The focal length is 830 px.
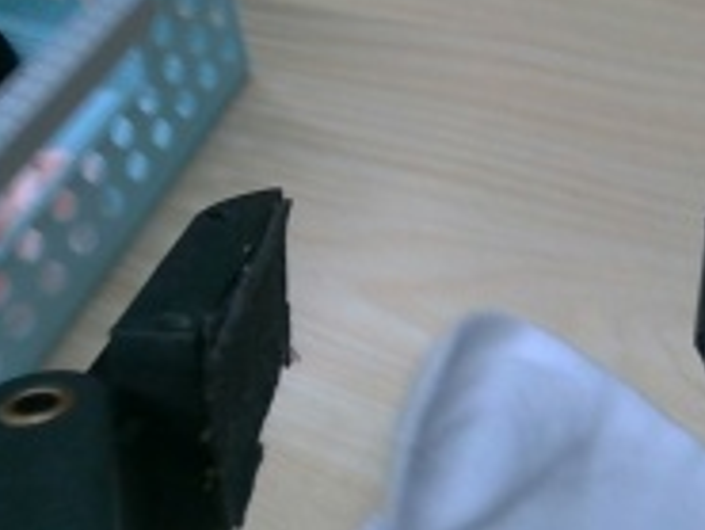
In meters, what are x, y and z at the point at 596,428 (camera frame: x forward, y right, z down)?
(0.210, 0.062, 0.042)

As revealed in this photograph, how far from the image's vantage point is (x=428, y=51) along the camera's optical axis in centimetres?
31.7

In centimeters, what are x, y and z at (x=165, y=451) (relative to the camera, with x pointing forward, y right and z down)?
(7.4, -1.6, 1.6)

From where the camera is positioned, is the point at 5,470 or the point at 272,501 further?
the point at 272,501

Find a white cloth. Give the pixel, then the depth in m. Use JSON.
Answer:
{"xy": [569, 501], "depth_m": 0.206}

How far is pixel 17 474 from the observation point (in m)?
0.062

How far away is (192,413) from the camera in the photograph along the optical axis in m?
0.073

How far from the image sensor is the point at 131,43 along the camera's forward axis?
22.6 centimetres

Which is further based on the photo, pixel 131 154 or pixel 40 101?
pixel 131 154

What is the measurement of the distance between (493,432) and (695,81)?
160 mm

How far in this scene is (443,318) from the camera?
24.5 cm

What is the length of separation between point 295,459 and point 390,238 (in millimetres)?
76

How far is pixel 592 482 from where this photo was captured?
20.7 centimetres

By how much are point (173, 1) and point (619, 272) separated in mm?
161

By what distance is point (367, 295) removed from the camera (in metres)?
0.254

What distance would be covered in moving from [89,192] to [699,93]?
8.18 inches

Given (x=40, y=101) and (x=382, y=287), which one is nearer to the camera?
(x=40, y=101)

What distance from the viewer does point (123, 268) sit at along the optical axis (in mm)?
272
